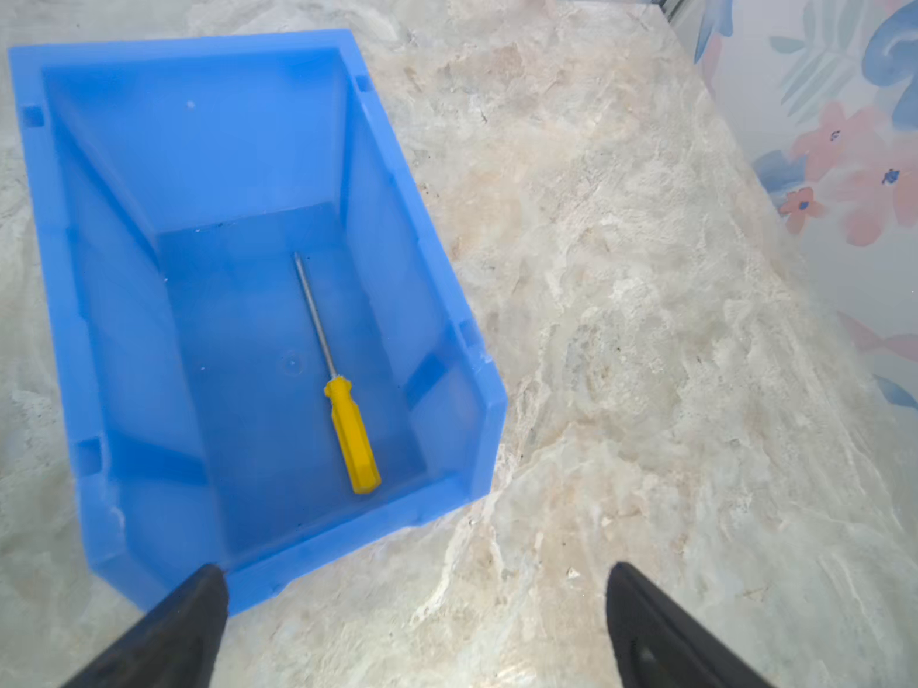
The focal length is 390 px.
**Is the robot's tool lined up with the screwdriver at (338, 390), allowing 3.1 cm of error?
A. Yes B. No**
B. No

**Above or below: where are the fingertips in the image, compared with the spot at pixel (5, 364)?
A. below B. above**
A. below

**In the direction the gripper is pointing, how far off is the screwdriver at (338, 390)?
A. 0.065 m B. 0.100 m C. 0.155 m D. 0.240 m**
C. 0.155 m

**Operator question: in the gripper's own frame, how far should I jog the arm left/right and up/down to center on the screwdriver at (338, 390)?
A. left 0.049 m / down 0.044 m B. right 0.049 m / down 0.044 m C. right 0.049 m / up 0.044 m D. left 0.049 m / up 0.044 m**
A. left 0.049 m / down 0.044 m

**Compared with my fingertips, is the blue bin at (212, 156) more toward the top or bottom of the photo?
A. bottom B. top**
B. top

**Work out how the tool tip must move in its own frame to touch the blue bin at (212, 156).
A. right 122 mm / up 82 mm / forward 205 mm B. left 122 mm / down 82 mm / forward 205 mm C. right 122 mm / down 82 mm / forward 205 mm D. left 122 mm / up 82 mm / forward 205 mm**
D. left 122 mm / up 82 mm / forward 205 mm

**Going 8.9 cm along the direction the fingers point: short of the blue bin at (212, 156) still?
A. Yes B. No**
A. Yes

